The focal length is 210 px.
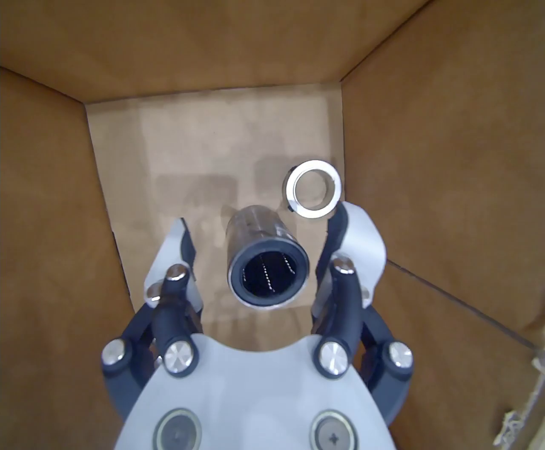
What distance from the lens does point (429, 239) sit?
4.23 inches

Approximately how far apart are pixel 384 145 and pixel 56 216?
0.224m

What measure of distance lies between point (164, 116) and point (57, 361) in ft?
0.606

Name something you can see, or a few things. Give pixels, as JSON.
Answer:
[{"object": "short polished metal cylinder", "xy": [265, 259]}]

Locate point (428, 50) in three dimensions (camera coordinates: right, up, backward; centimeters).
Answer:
(8.0, 8.1, -8.8)

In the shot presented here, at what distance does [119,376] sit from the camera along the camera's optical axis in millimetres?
61

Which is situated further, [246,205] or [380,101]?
[246,205]

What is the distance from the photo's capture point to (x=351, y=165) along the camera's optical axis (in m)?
0.178

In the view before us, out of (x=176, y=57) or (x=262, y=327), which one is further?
(x=262, y=327)

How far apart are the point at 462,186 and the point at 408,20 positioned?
91 millimetres

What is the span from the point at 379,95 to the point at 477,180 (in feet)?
0.279

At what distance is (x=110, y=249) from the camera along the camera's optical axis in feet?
0.578

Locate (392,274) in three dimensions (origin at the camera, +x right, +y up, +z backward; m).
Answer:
(0.094, -0.043, -0.145)

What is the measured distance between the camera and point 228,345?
0.214 m

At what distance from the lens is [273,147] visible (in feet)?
0.583

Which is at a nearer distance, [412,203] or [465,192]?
[465,192]

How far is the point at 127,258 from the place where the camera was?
185mm

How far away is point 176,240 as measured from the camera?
9.9 cm
